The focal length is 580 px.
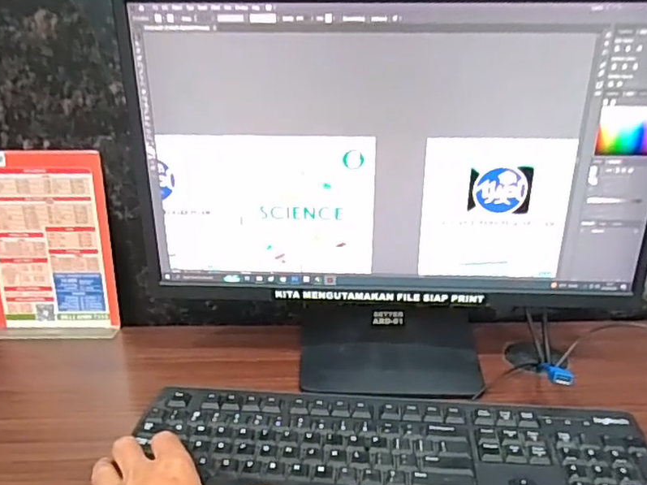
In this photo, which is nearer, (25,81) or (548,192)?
(548,192)

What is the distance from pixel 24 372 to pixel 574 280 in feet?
1.960

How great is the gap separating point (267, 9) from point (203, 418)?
361 mm

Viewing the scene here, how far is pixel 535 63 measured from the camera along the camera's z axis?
20.23 inches

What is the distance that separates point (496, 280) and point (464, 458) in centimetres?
19.6

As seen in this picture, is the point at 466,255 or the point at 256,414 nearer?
the point at 256,414

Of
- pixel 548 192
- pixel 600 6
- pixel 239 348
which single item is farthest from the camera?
pixel 239 348

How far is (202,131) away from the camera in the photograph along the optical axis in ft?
1.828

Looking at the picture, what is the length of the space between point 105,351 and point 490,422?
435mm

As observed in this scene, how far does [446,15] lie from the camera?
510 millimetres

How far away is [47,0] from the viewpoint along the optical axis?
0.612m

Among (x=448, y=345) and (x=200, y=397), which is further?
(x=448, y=345)

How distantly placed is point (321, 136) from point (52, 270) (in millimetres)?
373

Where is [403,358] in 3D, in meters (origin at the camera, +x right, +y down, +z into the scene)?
(0.085, 0.123, 0.600)

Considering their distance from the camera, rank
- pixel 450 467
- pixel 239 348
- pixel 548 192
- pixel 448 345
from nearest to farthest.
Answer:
pixel 450 467, pixel 548 192, pixel 448 345, pixel 239 348

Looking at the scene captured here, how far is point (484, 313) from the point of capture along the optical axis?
740mm

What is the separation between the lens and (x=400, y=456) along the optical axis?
0.456 m

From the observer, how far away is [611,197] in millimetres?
547

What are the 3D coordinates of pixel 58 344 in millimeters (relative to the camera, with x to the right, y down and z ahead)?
(-317, 122, 688)

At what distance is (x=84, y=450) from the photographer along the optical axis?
0.505m

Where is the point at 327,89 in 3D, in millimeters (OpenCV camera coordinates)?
(4, -137, 537)

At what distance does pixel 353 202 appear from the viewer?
0.567 meters

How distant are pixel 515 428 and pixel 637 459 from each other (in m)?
0.095
